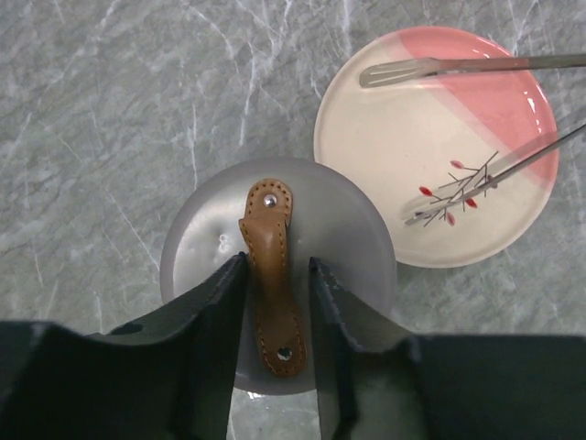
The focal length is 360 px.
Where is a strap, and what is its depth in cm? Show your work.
Location: (268, 229)
Edge pixels: (262, 180), (281, 376)
Span in pixels = √((281 - 262)² + (376 - 180)²) = 197 px
Real span ≈ 8.3 cm
Distance = focal length × real span / span in pixels = 360 × 8.3 / 197 = 15.2 cm
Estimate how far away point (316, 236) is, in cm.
15.3
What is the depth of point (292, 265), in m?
0.15
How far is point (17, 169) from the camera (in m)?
0.32
